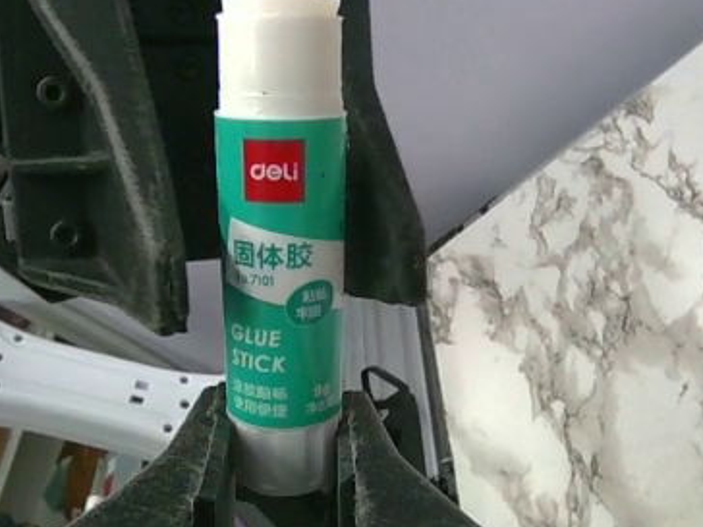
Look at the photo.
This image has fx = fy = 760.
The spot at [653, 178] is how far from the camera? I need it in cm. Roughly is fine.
54 cm
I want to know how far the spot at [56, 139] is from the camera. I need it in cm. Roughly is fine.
16 cm
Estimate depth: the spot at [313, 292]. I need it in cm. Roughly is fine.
11 cm
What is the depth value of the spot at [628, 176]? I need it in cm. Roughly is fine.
56 cm
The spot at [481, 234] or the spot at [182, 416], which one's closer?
the spot at [182, 416]
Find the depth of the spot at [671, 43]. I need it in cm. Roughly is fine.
63 cm
